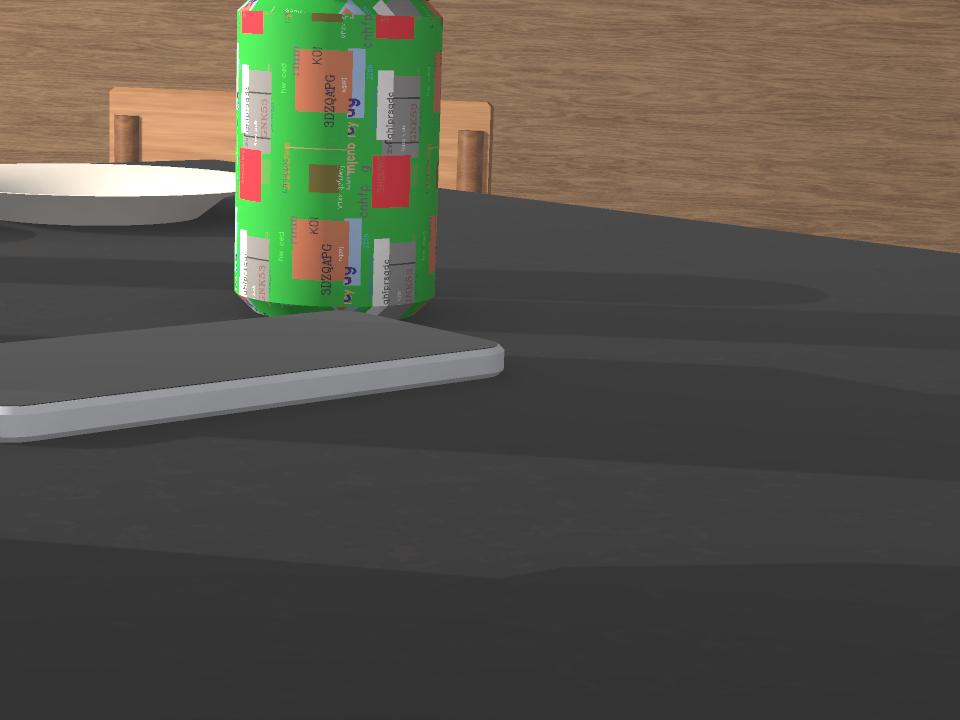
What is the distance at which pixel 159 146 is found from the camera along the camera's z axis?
2018 millimetres

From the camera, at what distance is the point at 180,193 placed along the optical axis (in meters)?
0.91

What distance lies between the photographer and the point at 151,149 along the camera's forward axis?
202.0 centimetres

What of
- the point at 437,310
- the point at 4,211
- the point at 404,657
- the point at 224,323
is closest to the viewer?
the point at 404,657

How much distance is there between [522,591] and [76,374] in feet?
0.56

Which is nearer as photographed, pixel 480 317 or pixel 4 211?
pixel 480 317

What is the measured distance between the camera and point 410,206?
580mm

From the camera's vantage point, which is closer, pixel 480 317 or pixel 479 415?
pixel 479 415

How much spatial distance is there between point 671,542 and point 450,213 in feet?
1.93

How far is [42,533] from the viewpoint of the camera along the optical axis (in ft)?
1.11

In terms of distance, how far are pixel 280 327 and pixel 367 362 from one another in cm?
5.6

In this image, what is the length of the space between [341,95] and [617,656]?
1.027 ft

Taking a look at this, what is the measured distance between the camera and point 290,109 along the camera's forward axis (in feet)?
1.86

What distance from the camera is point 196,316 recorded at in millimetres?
585

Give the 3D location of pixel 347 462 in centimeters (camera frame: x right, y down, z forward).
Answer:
(-2.9, 2.2, 40.0)

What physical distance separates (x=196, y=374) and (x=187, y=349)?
0.112ft

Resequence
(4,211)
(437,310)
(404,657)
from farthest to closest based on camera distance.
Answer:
(4,211)
(437,310)
(404,657)

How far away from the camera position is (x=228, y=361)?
467mm

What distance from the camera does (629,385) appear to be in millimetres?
497

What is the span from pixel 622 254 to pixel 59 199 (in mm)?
240

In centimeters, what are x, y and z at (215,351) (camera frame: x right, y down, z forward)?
(-6.8, -0.2, 48.0)

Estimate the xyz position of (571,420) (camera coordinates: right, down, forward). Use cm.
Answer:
(2.2, 1.5, 45.0)
